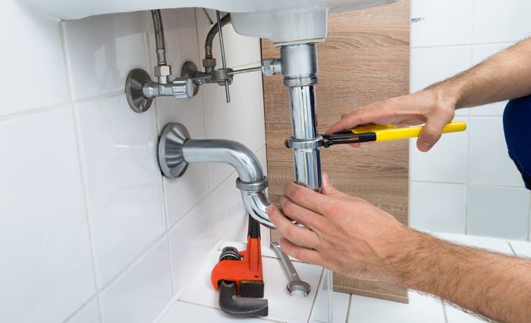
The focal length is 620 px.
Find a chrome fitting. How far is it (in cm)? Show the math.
Location: (299, 64)
Endpoints: (299, 44), (299, 86)
Span in the image = 86 - 44 = 42 px
Physical span ~ 5.4 cm
Distance = focal length * physical span / span in the image = 620 * 5.4 / 42 = 79.7 cm
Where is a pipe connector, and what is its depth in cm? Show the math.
Location: (216, 153)
Endpoints: (161, 133), (269, 202)
Span in the image = sqrt((269 - 161)**2 + (202 - 133)**2) = 128 px
Physical span ~ 19.1 cm
Distance = focal length * physical span / span in the image = 620 * 19.1 / 128 = 92.5 cm
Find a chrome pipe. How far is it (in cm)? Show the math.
Location: (303, 111)
Endpoints: (297, 45), (309, 187)
Span in the image = sqrt((309 - 297)**2 + (187 - 45)**2) = 143 px
Physical span ~ 18.8 cm
Distance = focal length * physical span / span in the image = 620 * 18.8 / 143 = 81.5 cm
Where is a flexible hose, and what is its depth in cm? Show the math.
Location: (159, 36)
Endpoints: (156, 9), (162, 64)
Span in the image = sqrt((162 - 156)**2 + (64 - 9)**2) = 55 px
Physical span ~ 7.6 cm
Distance = focal length * physical span / span in the image = 620 * 7.6 / 55 = 85.7 cm
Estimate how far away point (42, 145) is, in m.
0.704
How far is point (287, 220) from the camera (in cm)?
80.8
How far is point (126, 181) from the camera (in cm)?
84.2
